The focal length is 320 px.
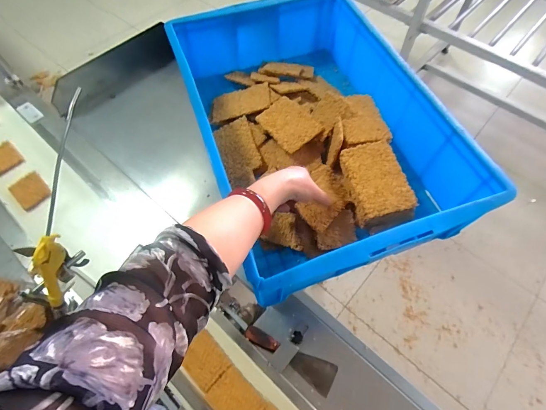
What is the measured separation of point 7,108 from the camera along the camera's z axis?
895 mm

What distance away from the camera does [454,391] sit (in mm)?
1169

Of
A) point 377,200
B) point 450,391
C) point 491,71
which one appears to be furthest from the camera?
point 491,71

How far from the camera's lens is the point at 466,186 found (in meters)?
0.553

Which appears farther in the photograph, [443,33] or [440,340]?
[443,33]

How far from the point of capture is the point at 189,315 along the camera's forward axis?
0.284 metres

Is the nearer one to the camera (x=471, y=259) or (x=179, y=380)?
(x=179, y=380)

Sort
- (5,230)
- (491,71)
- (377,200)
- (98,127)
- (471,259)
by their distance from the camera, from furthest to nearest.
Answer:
(491,71)
(471,259)
(98,127)
(5,230)
(377,200)

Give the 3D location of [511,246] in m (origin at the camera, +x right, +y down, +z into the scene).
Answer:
(1.065, 0.184, 1.407)

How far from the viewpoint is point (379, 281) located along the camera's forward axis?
136.6cm

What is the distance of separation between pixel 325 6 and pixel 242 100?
0.319 meters

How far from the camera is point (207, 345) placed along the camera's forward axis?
0.583 m

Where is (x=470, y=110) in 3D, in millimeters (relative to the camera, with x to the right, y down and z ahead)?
(1178, -564, 1883)

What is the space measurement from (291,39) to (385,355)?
1156 mm

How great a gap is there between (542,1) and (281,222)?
1940 mm

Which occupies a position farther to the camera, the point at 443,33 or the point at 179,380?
the point at 443,33

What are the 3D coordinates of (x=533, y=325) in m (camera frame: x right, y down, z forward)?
(1.055, 0.486, 1.276)

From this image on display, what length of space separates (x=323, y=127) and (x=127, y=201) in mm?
511

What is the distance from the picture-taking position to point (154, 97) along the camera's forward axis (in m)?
0.937

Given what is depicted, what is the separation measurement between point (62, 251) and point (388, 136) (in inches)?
24.16

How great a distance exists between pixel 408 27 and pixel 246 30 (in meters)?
1.065

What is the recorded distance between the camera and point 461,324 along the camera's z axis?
1.286 metres

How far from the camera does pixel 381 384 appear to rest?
559mm
